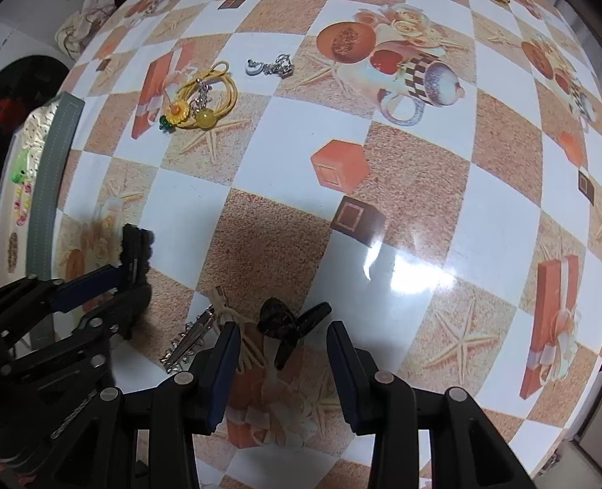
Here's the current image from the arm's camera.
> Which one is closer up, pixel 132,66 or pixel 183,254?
pixel 183,254
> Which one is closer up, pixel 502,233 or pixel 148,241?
pixel 502,233
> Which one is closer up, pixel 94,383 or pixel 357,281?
pixel 94,383
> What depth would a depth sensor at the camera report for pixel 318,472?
about 12.4 centimeters
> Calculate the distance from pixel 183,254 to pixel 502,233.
about 19.5 centimeters
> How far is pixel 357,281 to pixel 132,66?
about 29.3 centimeters
